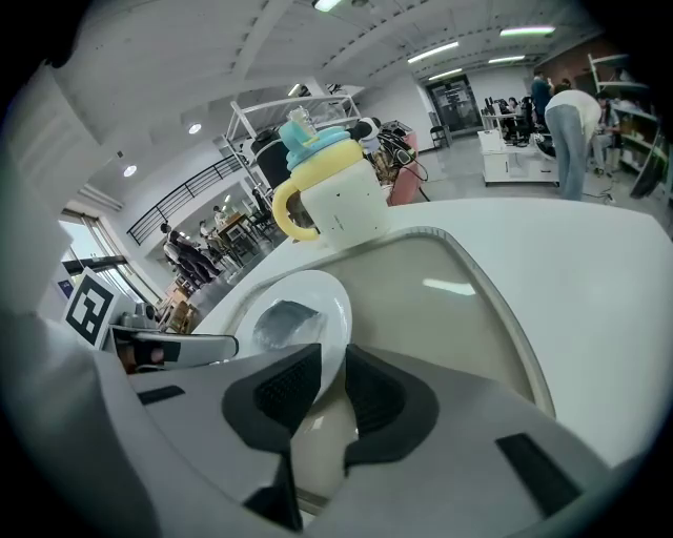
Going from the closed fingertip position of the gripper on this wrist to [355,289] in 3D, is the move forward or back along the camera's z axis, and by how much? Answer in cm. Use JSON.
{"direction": "forward", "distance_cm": 5.9}

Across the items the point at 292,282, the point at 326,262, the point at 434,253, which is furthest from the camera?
the point at 326,262

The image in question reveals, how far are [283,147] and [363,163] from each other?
196 millimetres

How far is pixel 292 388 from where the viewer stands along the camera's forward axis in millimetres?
74

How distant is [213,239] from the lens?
2.401m

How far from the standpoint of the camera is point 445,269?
127 mm

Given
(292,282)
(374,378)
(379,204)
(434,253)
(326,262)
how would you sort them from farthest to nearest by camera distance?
(326,262), (379,204), (292,282), (434,253), (374,378)

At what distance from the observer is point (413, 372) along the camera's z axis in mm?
64

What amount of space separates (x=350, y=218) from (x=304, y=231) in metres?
0.099

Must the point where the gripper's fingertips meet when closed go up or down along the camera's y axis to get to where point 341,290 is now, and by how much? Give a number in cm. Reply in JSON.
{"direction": "up", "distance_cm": 3.2}

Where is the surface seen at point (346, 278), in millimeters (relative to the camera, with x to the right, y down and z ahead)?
(11, 13, 187)

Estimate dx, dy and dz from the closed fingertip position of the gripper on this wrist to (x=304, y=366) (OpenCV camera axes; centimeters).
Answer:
(-1.3, 0.6, -2.1)

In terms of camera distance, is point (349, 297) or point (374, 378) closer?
point (374, 378)

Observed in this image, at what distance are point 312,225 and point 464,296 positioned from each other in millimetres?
245

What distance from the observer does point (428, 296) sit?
117mm

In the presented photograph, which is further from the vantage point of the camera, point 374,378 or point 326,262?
point 326,262

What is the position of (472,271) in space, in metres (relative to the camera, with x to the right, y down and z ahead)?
(0.113, 0.003, 0.109)

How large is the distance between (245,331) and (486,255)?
0.255 meters

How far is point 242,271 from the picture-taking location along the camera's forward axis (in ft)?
7.908

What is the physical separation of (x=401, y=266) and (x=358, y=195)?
10.0 cm

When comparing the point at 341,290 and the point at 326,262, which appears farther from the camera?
the point at 326,262

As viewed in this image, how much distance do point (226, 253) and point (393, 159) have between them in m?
2.993

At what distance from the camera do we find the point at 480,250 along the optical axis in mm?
120

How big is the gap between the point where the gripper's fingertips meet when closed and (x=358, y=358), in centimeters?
2.7

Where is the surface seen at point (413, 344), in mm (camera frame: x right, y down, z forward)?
(52, 52, 97)

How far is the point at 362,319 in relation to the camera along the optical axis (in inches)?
5.25

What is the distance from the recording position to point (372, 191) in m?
0.193
